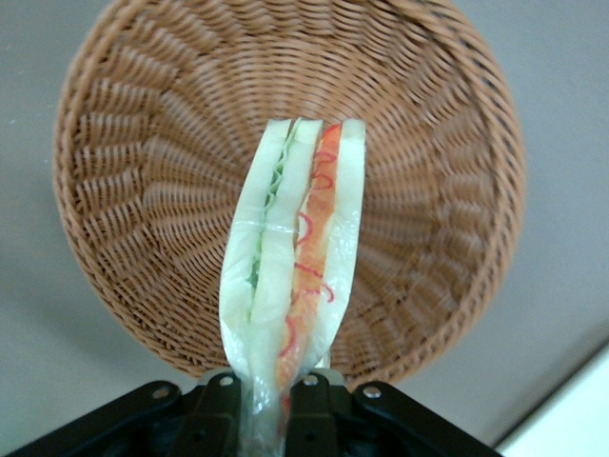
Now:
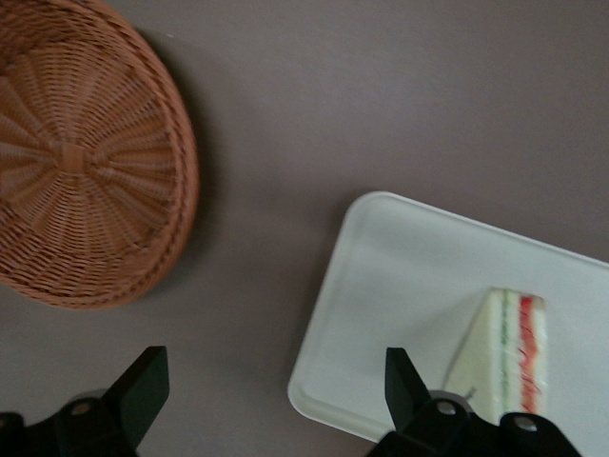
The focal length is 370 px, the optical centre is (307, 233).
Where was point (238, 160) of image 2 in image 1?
hidden
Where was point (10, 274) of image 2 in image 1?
[153, 332]
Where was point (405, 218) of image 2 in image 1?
out of view
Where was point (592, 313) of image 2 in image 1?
out of view
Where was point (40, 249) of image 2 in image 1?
[185, 296]
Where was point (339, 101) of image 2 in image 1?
out of view
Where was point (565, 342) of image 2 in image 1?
out of view
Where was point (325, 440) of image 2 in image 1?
out of view
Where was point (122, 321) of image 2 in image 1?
hidden
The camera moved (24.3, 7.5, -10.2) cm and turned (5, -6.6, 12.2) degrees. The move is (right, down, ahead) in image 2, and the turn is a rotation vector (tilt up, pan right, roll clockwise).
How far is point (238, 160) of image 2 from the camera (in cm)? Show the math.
In image 1: hidden, so can't triangulate
Depth by eye ≈ 36.0 cm
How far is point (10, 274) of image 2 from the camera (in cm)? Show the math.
In image 1: (153, 332)
Lens distortion: small
Corrected for the turn = (153, 332) rotated by (-5, 6.6, -12.2) degrees = (224, 389)
Parallax in x = 224 - 10 = 214 px
Pixels from centre = 224 - 307 = -83 px
Depth = (focal length × move right - pixels from centre × move ahead) / parallax = (370 × 24.3 - (-83) × (-10.2)) / 214 = (8991 - 846.6) / 214 = 8144.4 / 214 = 38.1 cm
